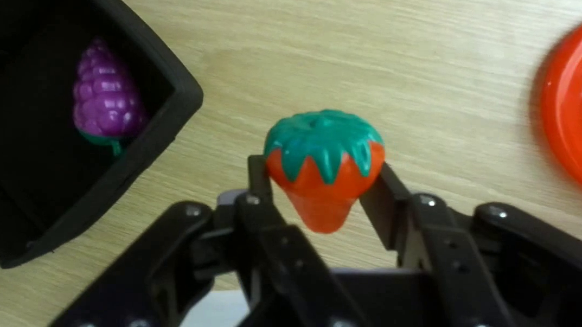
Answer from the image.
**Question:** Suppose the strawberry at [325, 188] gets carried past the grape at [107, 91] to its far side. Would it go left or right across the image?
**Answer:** left

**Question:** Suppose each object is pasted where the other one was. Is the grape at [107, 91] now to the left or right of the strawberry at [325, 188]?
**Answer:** right

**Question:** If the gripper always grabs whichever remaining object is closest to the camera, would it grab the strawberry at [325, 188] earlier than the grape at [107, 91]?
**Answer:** yes

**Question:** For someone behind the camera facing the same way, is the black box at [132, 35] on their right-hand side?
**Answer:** no

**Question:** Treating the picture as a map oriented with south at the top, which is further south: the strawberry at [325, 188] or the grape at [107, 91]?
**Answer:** the grape

